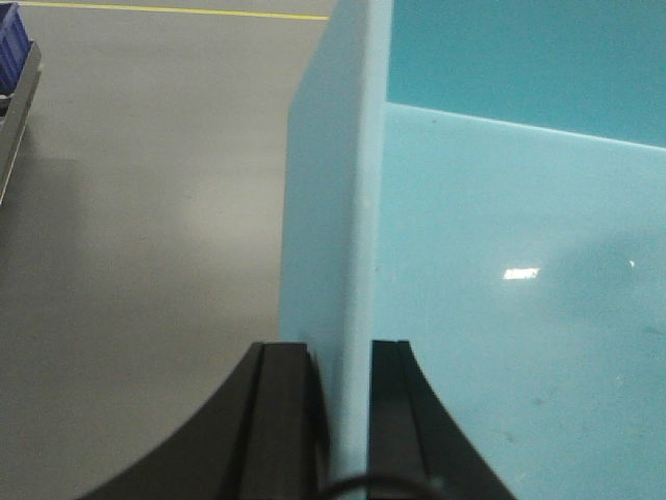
Say whether the pale blue bin @ (510, 282) is located less than 100 mm from the camera that shot this. True or false?
Answer: False
How far are the pale blue bin @ (510, 282) and pixel (351, 482) from each other? [mm] Leave out the unit.
Answer: 145
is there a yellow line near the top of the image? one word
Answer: Yes
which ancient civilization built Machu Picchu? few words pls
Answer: the Inca
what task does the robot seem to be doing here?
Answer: grasping or moving a light blue bin
What depth would a depth sensor at the camera report for pixel (276, 432)? [mm] Leave out the unit.
Answer: 85
camera to pixel (351, 482) distance pls
[mm] Leave out the unit.
Answer: 77
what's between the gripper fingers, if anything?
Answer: the wall of a light blue bin
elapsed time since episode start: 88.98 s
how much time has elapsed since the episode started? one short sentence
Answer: 88.98 s have elapsed since the episode started.
